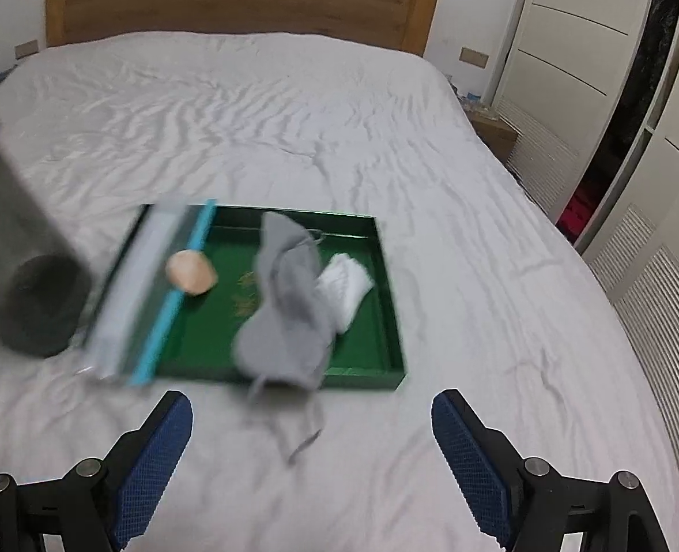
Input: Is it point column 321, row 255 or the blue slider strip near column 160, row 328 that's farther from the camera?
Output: point column 321, row 255
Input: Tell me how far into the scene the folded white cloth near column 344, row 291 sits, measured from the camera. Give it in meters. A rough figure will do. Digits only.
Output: 0.36
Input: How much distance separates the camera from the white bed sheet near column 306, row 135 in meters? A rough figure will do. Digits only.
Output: 0.71
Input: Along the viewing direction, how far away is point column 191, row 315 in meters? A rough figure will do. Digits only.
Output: 0.35
